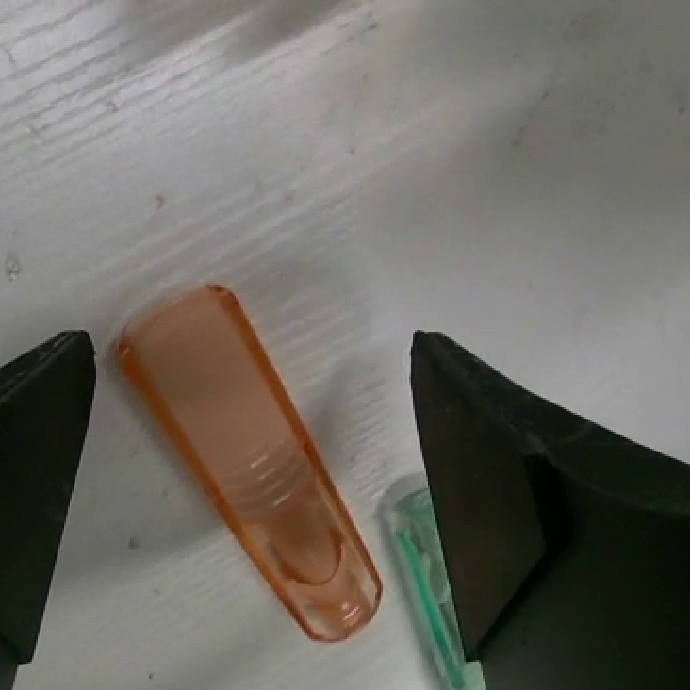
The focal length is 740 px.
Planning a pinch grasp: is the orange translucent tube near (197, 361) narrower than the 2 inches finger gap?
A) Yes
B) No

A)

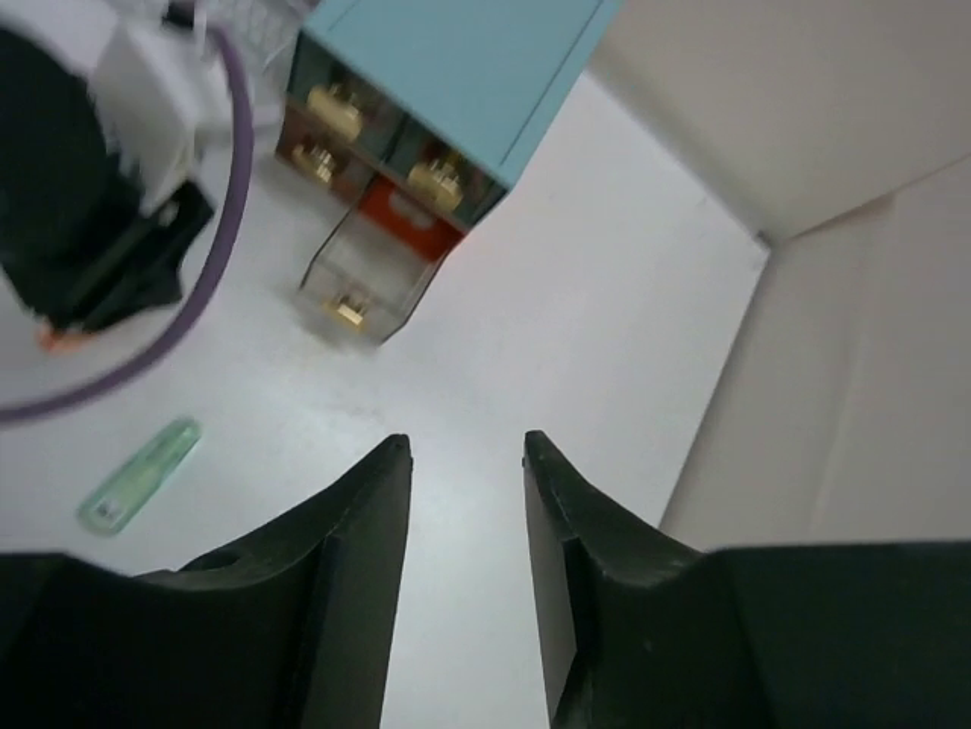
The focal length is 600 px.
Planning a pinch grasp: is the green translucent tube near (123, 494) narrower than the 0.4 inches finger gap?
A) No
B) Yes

A)

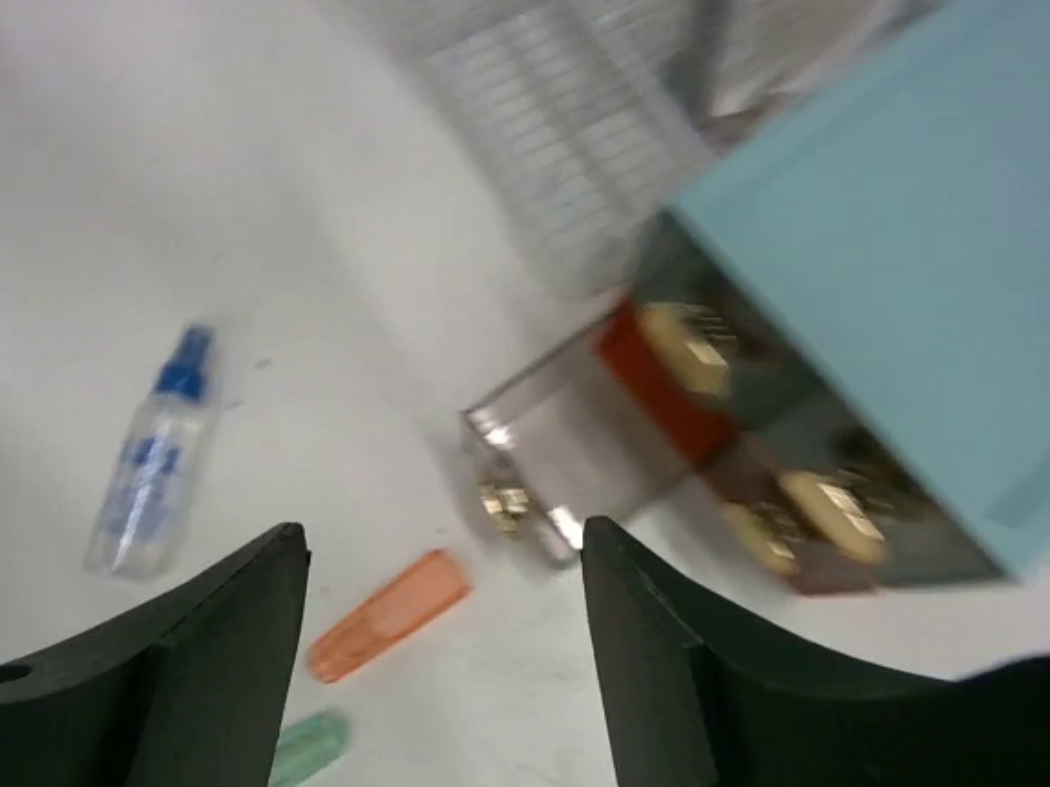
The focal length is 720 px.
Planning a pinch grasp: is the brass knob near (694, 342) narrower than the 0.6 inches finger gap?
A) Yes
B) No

B)

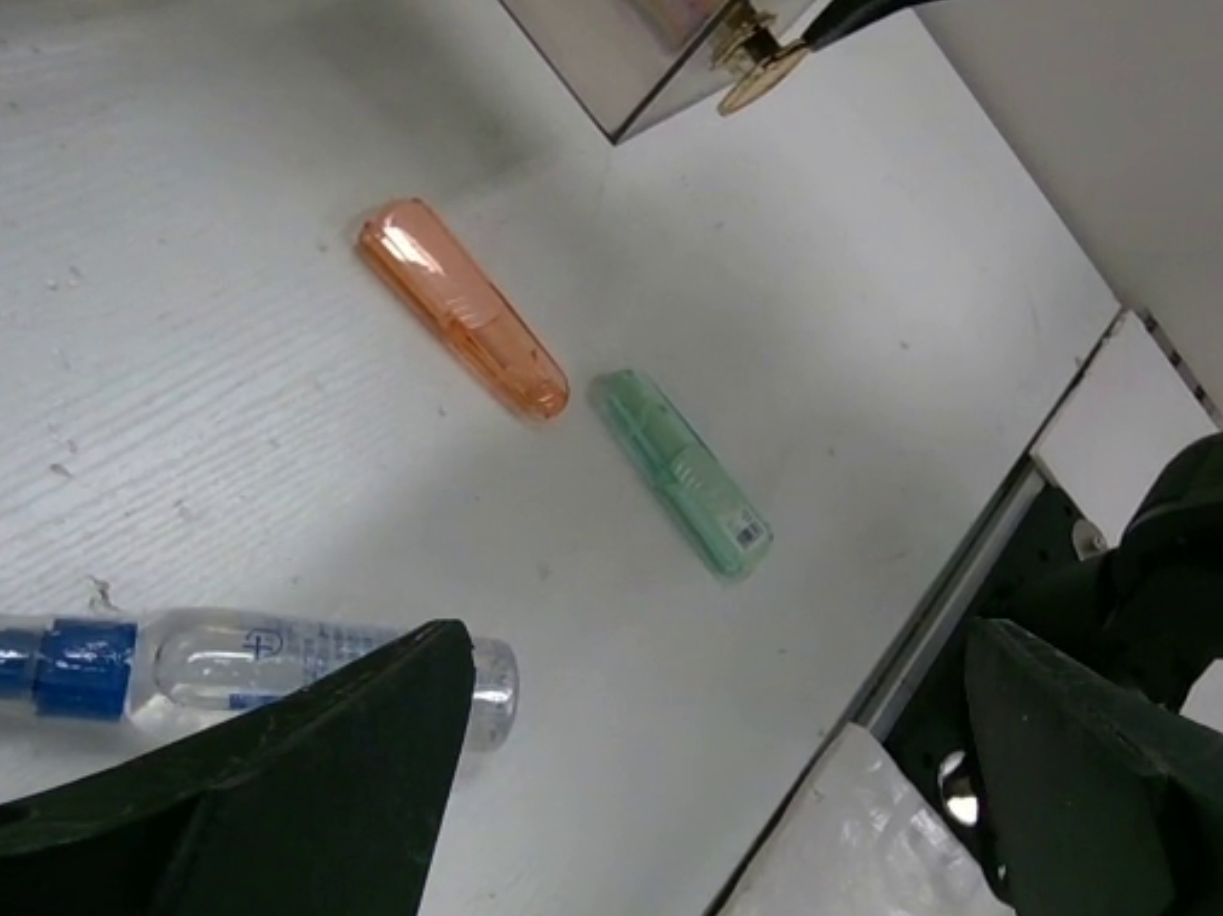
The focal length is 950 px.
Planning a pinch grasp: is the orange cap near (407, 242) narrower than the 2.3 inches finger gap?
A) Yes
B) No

A)

